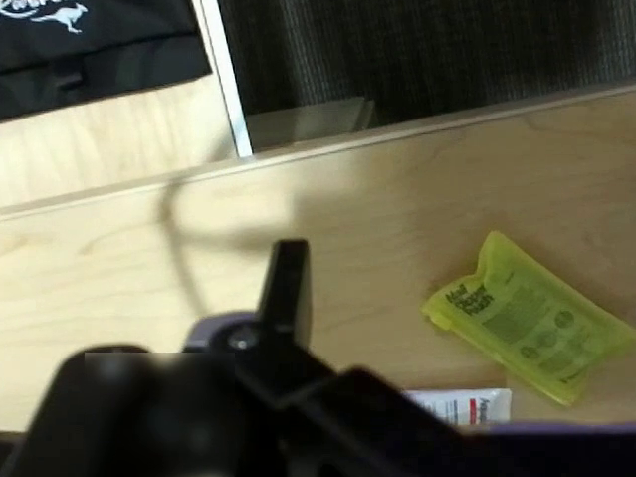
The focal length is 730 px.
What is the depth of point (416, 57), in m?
1.131
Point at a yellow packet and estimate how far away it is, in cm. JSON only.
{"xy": [510, 307], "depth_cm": 37.1}
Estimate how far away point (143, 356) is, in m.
0.109
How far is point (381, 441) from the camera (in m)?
0.086
